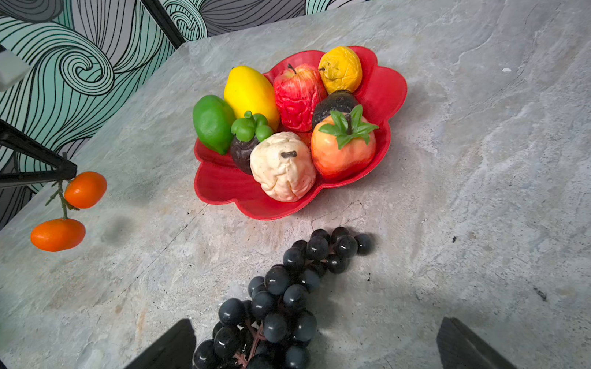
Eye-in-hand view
Who's closer to the camera, the red flower-shaped fruit bowl @ (383,85) or pixel (128,134)? In the depth comparison of the red flower-shaped fruit bowl @ (383,85) and pixel (128,134), the closer one is the red flower-shaped fruit bowl @ (383,85).
How big is the depth gap between pixel (134,103) and pixel (572,155), in cm? The depth gap between pixel (572,155) and the farther pixel (134,103) is 46.2cm.
How far away does pixel (283,134) sit from the point where this was shot, in cm? The distance between the lens and pixel (283,134) is 24.3cm.
Please estimate how far the red flower-shaped fruit bowl @ (383,85) lies from pixel (572,155). In cm, please. As the crow flies, the red flower-shaped fruit bowl @ (383,85) to pixel (572,155) is 17.5cm.
depth from camera for pixel (490,68)
In cm, please. Measured from the camera, pixel (490,68) is 27.7cm away.
depth of pixel (160,235)
In cm, please. The estimated depth of pixel (160,235) from the camera is 33.4cm.
Find the distance between pixel (552,171) and the camera. In cm, please. In this image, the depth of pixel (552,171) is roughly 18.9cm.
How far is pixel (160,235) located from pixel (134,103), in cm? In the real scene, pixel (160,235) and pixel (134,103) are separated by 46.0cm, point to point.
